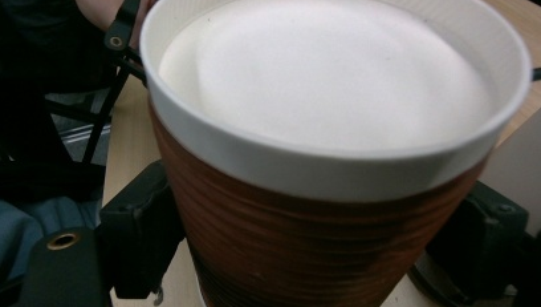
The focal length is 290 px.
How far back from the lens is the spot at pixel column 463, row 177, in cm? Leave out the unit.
4.9

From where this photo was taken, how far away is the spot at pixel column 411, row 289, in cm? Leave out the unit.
20.4

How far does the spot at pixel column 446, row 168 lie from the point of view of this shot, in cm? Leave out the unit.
4.4

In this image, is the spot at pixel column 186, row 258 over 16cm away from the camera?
yes

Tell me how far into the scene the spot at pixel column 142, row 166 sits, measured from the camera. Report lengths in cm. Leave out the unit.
30.0

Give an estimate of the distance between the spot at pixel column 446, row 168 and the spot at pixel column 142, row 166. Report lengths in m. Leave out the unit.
0.303

